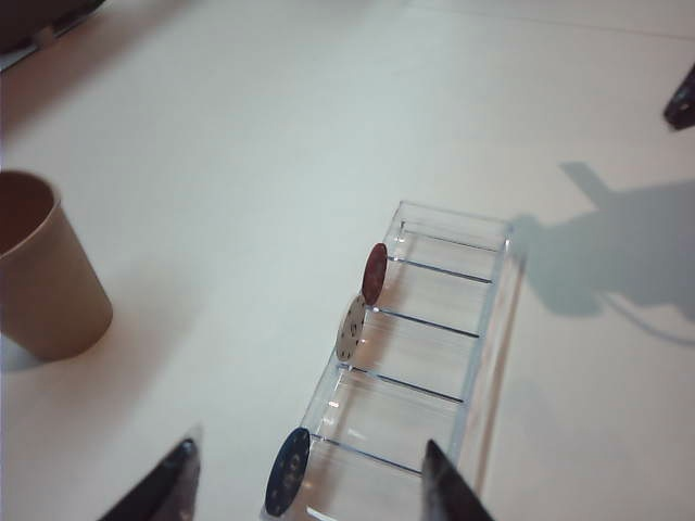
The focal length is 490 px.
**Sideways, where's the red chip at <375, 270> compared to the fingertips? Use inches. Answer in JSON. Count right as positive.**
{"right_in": 0.7}

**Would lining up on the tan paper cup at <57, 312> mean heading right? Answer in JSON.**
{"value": false}

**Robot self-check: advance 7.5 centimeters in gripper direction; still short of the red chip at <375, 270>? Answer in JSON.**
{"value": true}

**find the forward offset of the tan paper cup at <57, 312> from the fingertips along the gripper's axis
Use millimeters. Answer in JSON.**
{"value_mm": 153}

